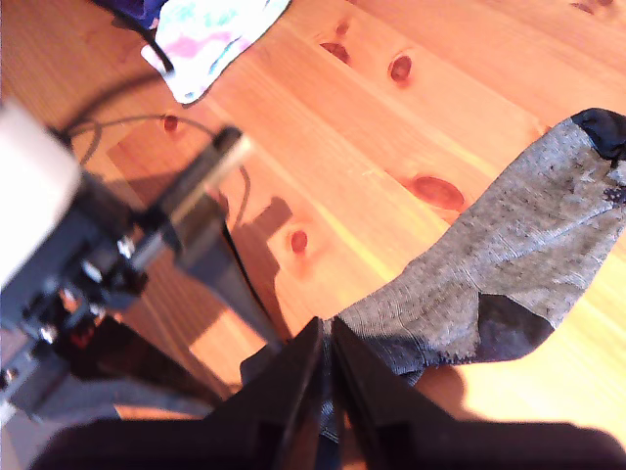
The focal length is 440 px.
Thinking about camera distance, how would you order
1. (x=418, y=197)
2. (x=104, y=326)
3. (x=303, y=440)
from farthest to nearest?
(x=418, y=197) > (x=104, y=326) > (x=303, y=440)

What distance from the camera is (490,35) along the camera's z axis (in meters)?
0.328

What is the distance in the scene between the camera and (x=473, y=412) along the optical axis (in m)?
0.231

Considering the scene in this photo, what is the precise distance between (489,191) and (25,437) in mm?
335

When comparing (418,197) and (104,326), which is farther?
(418,197)

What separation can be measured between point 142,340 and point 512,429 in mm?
211

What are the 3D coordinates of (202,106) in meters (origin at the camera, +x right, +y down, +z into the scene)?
(-0.095, -0.105, 0.364)

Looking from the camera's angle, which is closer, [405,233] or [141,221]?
[141,221]

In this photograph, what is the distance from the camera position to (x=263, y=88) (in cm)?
35.7

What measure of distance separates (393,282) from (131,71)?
0.309 m

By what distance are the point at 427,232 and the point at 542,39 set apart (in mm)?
169

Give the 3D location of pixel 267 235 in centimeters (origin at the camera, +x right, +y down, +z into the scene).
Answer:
(-3.5, 0.0, 30.1)

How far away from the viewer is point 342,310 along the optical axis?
0.251 m

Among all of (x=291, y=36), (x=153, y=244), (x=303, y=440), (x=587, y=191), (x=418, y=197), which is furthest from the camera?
(x=291, y=36)

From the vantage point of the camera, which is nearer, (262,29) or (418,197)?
(418,197)

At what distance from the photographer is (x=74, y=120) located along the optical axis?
0.390 meters

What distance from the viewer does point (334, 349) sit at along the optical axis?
11.0 cm

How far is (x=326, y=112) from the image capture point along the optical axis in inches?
13.12

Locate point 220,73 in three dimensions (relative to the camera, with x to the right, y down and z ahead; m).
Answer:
(-0.082, -0.135, 0.374)

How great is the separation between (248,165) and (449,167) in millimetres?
142

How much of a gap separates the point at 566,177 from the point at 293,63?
22.0 centimetres

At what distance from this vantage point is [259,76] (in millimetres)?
363

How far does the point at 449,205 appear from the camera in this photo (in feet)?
0.922
